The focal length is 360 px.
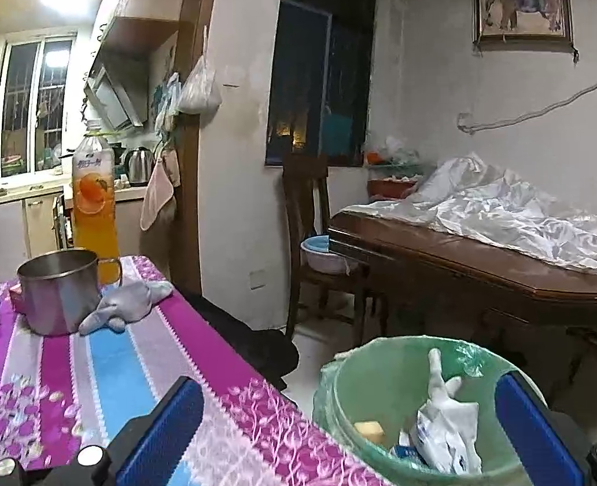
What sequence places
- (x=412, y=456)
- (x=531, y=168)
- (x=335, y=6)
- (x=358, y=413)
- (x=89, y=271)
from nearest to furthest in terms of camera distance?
(x=412, y=456) < (x=358, y=413) < (x=89, y=271) < (x=531, y=168) < (x=335, y=6)

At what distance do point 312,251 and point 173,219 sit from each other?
25.74 inches

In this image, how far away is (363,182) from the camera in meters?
2.176

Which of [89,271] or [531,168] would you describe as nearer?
[89,271]

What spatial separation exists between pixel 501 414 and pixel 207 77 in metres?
1.546

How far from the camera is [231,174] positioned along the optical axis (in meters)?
1.606

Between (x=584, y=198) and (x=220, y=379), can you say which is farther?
(x=584, y=198)

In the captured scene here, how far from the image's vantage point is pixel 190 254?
1.571 m

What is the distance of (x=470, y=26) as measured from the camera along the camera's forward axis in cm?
167.3

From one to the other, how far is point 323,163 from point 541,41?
1423 mm

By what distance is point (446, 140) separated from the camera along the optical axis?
1.941 m

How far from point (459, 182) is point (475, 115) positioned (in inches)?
18.58

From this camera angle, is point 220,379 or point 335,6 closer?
point 220,379

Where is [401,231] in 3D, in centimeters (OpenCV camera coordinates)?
(29.4, -3.6, 99.3)

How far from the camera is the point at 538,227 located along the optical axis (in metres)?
0.928

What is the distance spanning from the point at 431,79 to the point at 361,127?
1.838 feet

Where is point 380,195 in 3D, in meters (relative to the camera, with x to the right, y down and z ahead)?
(0.485, -0.290, 2.081)

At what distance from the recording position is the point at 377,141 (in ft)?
7.192

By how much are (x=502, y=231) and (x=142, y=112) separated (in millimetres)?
2178

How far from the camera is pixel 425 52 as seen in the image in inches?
77.34

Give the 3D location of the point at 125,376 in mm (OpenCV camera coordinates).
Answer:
(-197, 139, 339)

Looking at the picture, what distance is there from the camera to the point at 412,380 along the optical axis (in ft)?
1.433

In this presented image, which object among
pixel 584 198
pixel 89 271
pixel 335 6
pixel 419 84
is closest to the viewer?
pixel 89 271
